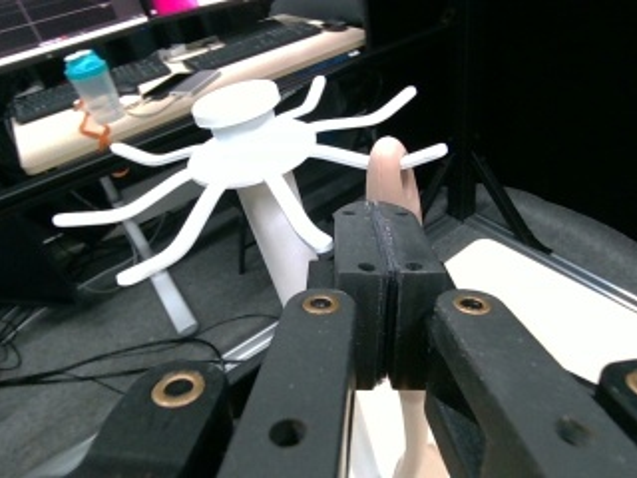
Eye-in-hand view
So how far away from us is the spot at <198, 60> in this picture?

1.392 metres

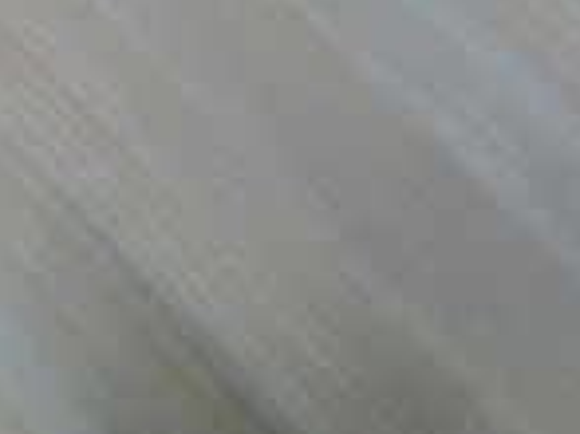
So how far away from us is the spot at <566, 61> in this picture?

0.151 metres

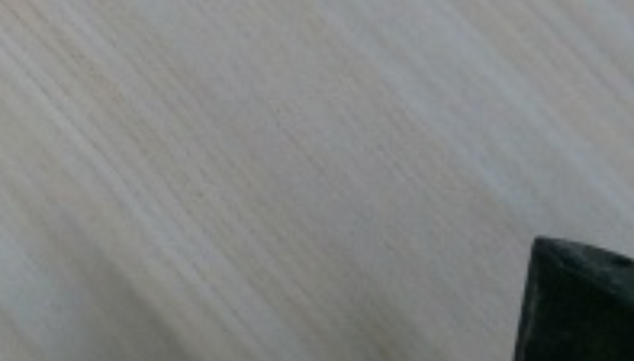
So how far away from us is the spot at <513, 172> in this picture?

0.140 metres

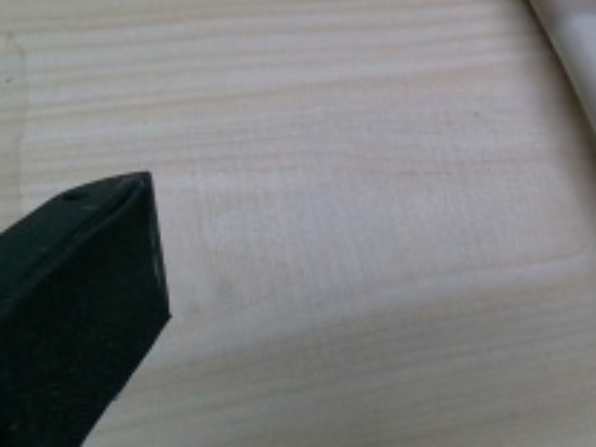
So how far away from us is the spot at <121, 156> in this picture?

0.174 metres

